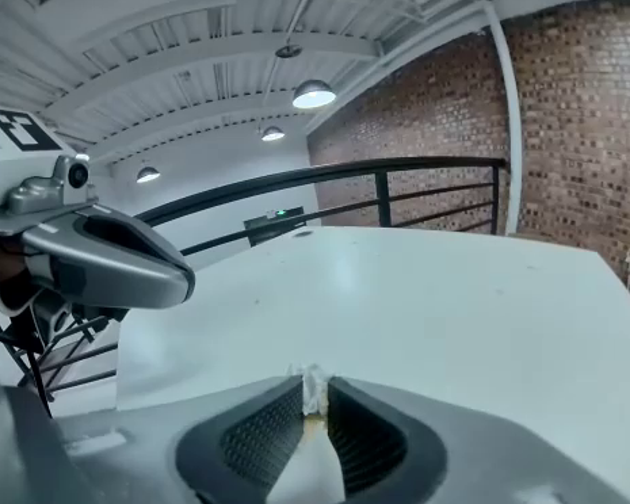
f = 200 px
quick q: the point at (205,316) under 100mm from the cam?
no
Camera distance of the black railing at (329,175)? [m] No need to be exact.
Relative to the camera, the black railing at (329,175) sits at a depth of 1.03m.
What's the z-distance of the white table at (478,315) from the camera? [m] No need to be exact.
The camera sees the white table at (478,315) at a depth of 0.17m.
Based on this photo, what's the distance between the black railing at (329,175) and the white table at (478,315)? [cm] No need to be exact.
From the black railing at (329,175) to the white table at (478,315) it is 98cm.
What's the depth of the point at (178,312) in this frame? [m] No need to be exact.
The range from the camera to the point at (178,312) is 0.30m.
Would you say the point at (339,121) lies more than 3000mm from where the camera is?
yes
